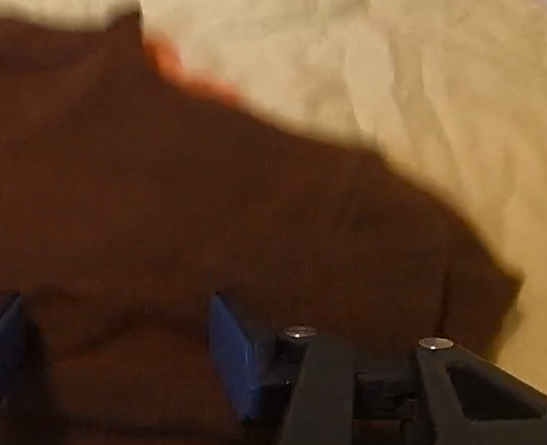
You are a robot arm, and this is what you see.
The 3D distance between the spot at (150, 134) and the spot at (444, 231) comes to 10.4 cm.
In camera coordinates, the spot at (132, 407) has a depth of 14.1 cm.
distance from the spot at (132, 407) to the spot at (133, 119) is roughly 11.1 cm
